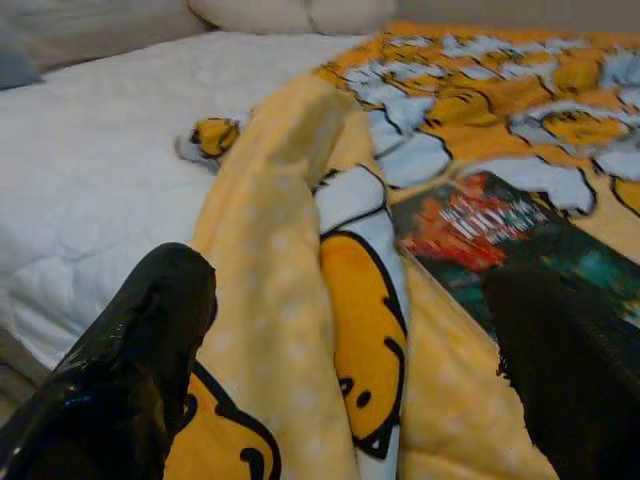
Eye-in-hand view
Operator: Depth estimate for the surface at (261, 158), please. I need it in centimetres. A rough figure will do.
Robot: 33
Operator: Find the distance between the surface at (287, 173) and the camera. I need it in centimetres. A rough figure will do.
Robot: 33
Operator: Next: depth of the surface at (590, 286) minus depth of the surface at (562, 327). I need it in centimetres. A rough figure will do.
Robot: 23
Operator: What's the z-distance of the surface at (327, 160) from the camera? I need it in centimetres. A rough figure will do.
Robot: 41
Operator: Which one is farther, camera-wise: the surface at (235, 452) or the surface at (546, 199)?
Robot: surface at (546, 199)
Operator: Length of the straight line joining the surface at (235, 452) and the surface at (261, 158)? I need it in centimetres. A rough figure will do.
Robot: 21
